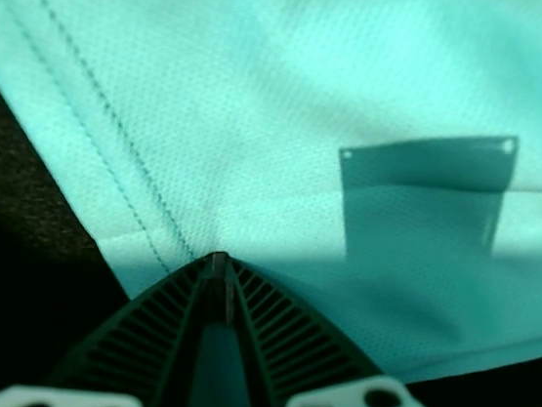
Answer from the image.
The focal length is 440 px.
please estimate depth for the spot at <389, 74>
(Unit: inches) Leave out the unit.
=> 4
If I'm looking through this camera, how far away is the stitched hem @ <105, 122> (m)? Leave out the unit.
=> 0.11
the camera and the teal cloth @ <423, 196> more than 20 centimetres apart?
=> no
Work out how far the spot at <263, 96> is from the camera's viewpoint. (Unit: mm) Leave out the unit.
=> 110
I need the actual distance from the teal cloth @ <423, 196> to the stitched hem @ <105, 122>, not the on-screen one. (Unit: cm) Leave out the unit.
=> 9
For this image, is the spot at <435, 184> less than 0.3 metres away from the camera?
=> yes
